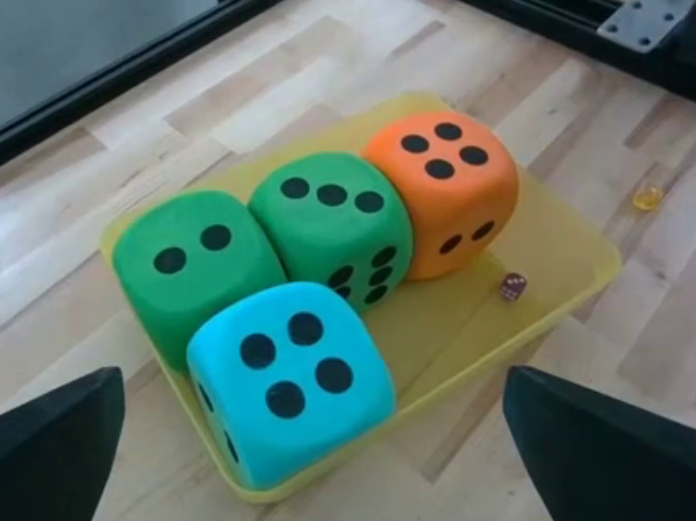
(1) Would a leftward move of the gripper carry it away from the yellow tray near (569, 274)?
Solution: yes
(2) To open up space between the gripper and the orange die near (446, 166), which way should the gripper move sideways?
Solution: left
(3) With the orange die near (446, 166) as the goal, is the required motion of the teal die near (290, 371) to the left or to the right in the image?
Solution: right
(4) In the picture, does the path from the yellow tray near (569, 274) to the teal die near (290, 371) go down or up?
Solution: down
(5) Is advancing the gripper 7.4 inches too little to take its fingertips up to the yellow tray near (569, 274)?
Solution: yes
